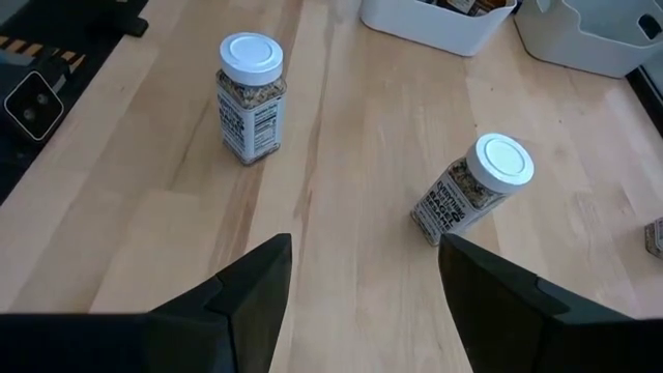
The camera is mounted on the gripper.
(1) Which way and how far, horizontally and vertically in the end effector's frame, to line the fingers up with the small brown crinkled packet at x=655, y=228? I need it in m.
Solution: Right: 0.337 meters, down: 0.111 meters.
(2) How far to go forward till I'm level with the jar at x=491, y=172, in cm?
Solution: 12.0 centimeters.
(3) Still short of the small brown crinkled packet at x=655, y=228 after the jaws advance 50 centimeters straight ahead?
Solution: No.
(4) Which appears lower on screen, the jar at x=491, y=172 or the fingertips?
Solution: The fingertips.
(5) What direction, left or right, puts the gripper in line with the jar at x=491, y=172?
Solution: Right.
